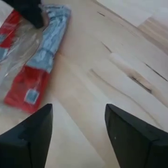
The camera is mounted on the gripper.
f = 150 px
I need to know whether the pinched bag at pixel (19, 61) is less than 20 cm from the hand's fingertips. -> Yep.
